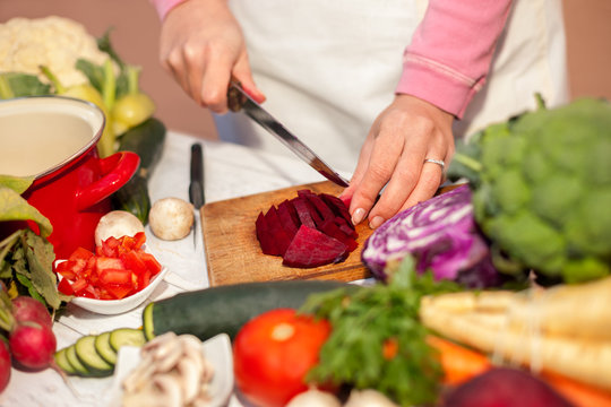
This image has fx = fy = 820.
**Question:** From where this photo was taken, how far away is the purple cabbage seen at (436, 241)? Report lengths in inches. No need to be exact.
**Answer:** 28 in

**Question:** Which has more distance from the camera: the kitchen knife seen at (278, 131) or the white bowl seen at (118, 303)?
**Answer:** the kitchen knife

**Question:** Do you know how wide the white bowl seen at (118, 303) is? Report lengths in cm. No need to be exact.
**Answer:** 10 cm

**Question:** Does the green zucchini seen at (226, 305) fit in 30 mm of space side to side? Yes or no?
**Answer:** no

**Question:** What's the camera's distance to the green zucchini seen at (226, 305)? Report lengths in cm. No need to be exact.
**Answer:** 76 cm

